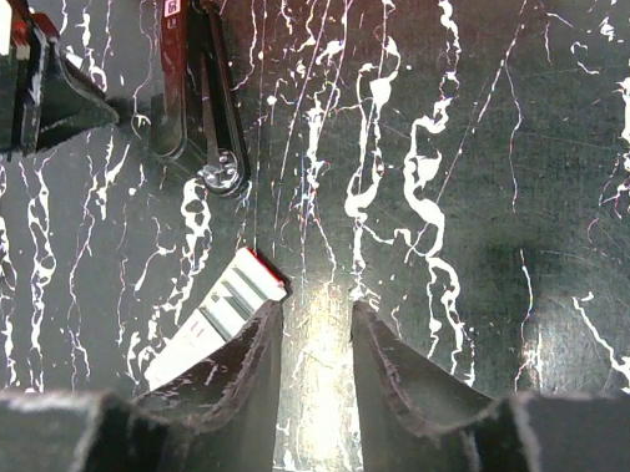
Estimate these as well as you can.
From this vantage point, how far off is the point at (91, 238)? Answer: Close to 405mm.
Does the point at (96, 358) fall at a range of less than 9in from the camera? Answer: nope
